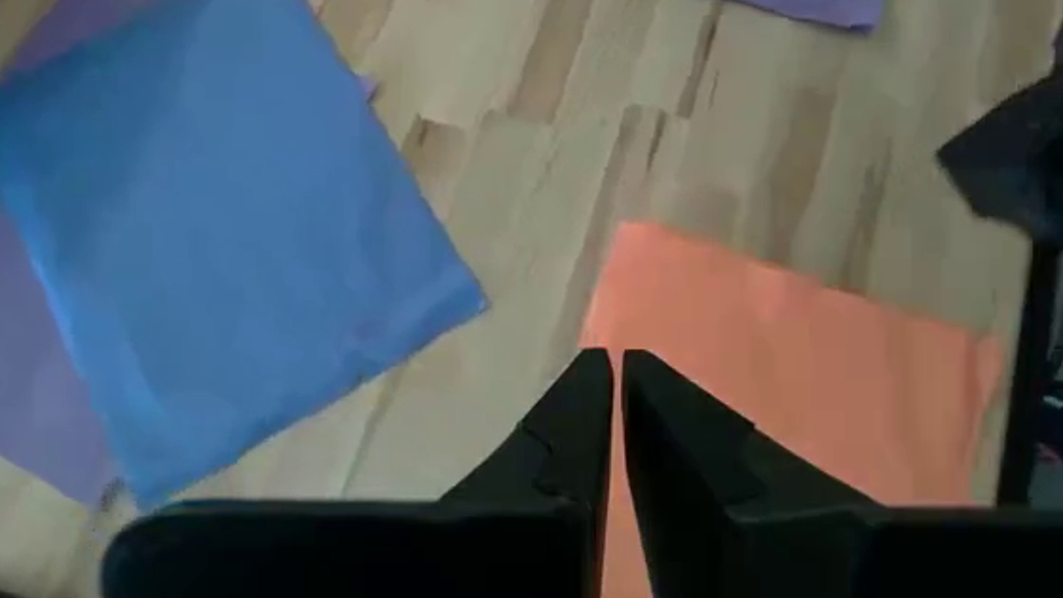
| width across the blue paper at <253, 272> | 231 millimeters |
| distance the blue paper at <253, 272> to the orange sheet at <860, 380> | 383 millimeters |
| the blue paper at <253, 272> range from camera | 383 millimeters |
